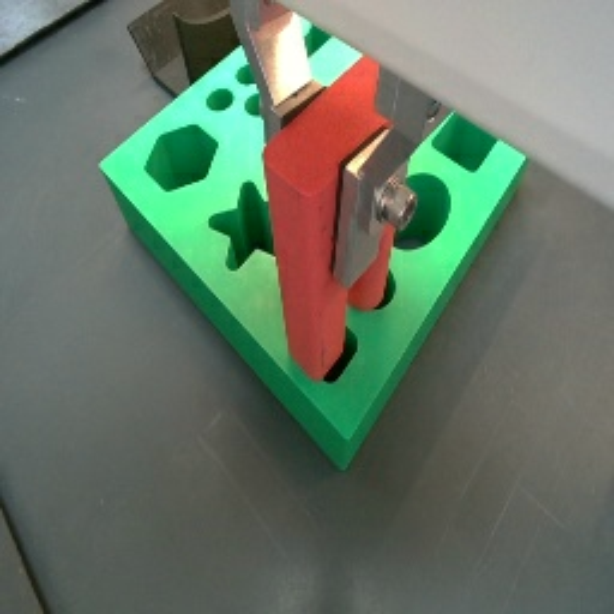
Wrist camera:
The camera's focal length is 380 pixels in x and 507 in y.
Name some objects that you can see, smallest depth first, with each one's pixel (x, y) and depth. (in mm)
1. green shape sorter block: [190, 183]; 313 mm
2. dark metal bracket: [178, 41]; 392 mm

